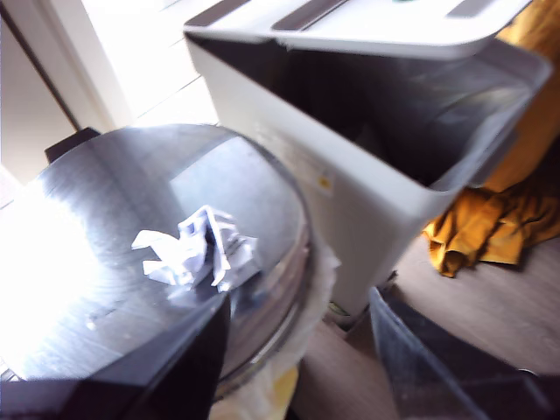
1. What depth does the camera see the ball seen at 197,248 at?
29.0 centimetres
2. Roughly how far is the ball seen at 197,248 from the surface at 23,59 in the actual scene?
33.9 centimetres
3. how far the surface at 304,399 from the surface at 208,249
69.2 centimetres
